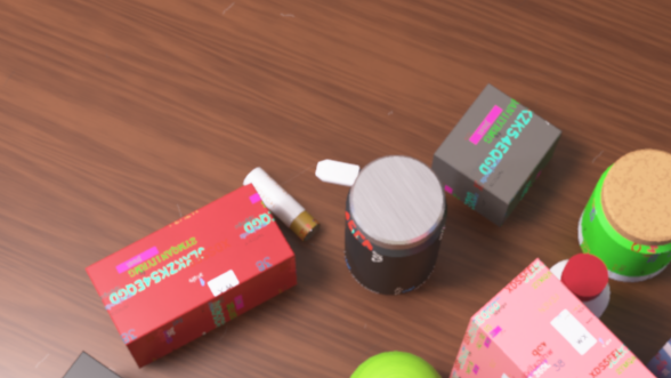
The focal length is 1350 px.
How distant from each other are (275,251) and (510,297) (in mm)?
204

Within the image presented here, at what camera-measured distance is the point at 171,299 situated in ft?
3.077

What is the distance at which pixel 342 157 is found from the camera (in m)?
1.054

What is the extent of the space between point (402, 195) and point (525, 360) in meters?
0.167

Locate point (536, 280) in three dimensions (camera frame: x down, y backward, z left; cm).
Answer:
(5.5, -81.5, -12.2)

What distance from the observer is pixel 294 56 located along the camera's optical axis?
3.559 ft

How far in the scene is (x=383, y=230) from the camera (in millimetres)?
907

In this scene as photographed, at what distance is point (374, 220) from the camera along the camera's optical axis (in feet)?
2.984

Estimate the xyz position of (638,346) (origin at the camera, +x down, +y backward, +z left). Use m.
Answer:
(0.117, -1.001, -0.225)

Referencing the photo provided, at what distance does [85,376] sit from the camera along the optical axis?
3.012 ft

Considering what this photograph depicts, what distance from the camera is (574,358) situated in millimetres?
798

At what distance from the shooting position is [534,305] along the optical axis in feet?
2.655

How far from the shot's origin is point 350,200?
91.6 cm

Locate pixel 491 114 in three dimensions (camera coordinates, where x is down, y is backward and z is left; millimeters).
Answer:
(-55, -1010, -116)
